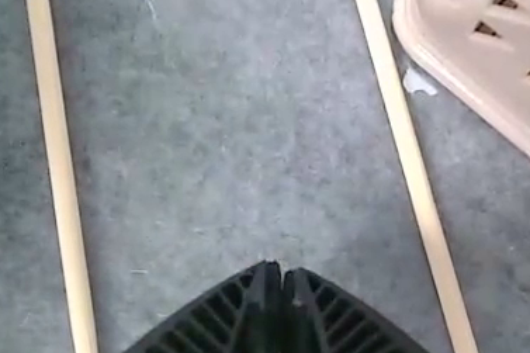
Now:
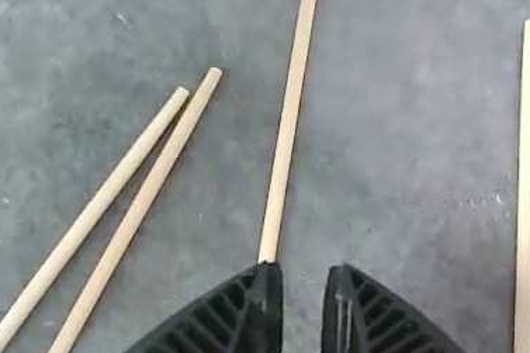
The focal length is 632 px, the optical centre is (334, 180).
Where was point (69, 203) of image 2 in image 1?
out of view
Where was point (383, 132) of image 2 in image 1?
[180, 52]
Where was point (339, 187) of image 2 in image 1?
[146, 141]
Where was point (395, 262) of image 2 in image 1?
[249, 209]
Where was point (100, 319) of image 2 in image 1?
out of view
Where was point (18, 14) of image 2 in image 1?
out of view
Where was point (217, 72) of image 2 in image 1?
out of view
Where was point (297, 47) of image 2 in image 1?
out of view
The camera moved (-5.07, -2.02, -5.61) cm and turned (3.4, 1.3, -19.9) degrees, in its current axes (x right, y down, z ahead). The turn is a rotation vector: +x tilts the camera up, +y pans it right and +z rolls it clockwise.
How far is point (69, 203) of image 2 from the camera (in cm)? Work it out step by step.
Match in image 1: out of view, so can't triangulate
Depth: about 21.5 cm
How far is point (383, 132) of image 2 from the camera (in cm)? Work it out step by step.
Match in image 1: (180, 52)
Lens distortion: small
With the camera's turn undone = (180, 52) rotated by (-3.4, -1.3, 19.9) degrees = (213, 43)
Parallax in x = 213 - 383 = -170 px
Pixels from centre = 213 - 334 = -121 px
Depth = (focal length * move right - pixels from centre * move ahead) / parallax = (632 * (-5.07) - (-121) * (-5.61)) / (-170) = (-3204.24 - 678.81) / (-170) = -3883.05 / (-170) = 22.8 cm
